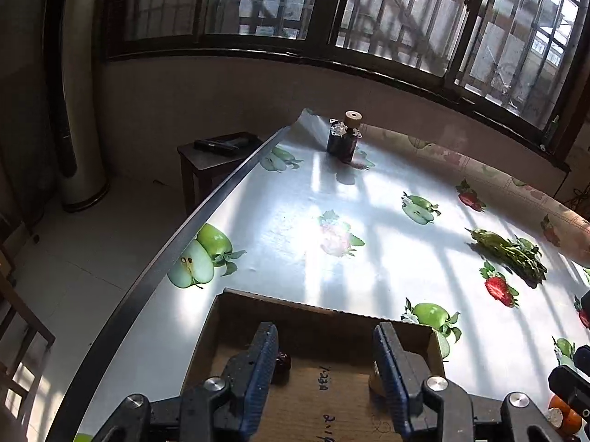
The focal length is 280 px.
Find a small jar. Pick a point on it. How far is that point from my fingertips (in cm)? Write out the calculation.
Where the fingertips would meet: pixel (325, 329), depth: about 13.1 cm
Small jar: pixel (344, 137), depth: about 51.1 cm
Forward = object depth - fingertip depth = 51.1 - 13.1 = 38.0 cm
Right of the fingertips: about 3.5 cm
Down from the fingertips: about -26.1 cm
Straight-line distance = sqrt(forward^2 + right^2 + down^2) = sqrt(38.0^2 + 3.5^2 + (-26.1)^2) = 46.2 cm
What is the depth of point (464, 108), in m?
0.981
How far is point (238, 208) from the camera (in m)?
0.346
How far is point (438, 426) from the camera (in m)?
0.060
